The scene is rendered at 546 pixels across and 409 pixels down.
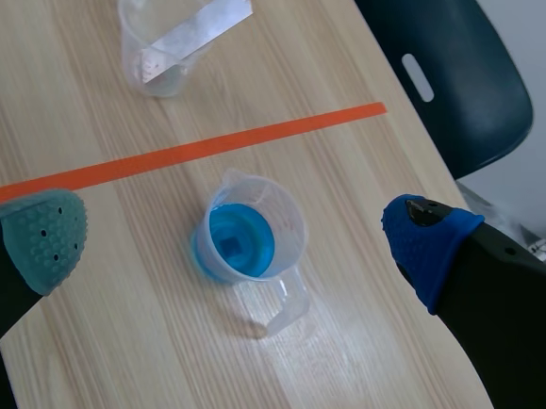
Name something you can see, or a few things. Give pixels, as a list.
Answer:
- blue beaker (246, 238)

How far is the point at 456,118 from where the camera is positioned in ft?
2.229

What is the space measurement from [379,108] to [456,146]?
21.1 centimetres

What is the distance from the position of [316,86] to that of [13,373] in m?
0.465

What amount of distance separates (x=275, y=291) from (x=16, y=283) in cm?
32.4

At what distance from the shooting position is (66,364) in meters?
0.299

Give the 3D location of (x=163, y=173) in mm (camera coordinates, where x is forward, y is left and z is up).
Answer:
(386, 115, 32)

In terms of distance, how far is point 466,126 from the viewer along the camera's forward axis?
667 millimetres

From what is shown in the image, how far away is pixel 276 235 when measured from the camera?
37.1 cm

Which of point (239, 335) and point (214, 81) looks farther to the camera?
point (214, 81)

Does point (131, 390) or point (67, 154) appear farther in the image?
point (67, 154)

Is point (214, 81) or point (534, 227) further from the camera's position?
point (534, 227)

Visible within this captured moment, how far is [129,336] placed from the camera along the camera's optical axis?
1.064 feet

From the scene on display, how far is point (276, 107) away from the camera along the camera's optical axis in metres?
0.479

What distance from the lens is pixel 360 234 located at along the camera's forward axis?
18.46 inches

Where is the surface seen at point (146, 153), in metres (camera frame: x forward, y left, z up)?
(0.386, 0.133, 0.054)

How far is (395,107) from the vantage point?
581 millimetres

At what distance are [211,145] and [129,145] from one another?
3.50 inches
